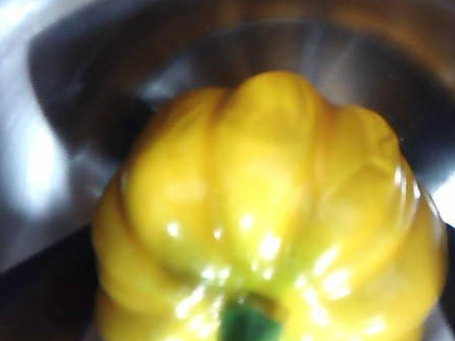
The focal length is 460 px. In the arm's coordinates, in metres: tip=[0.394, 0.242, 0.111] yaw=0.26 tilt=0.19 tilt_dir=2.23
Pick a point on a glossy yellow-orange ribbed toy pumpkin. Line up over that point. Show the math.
Glossy yellow-orange ribbed toy pumpkin: at (271, 224)
Going straight down, the gripper lands at: (272, 230)
Offset right in the picture ≈ 0.002 m
Offset up in the picture ≈ 0.021 m
Picture right, in the arm's axes = (cos(yaw), sin(yaw)) = (cos(0.26), sin(0.26)) = (0.966, 0.257)
Picture up, in the arm's axes = (-sin(yaw), cos(yaw)) = (-0.257, 0.966)
Move = offset right × picture right + offset up × picture up = 0.002 × (0.966, 0.257) + 0.021 × (-0.257, 0.966) = (-0.003, 0.021) m
Goal = tip + move = (0.394, 0.242) + (-0.003, 0.021) = (0.391, 0.263) m
Length of the move = √((-0.003)² + 0.021²) = 0.021 m
Lined up before moving (within 0.02 m)? 0.021 ≥ 0.02, so no
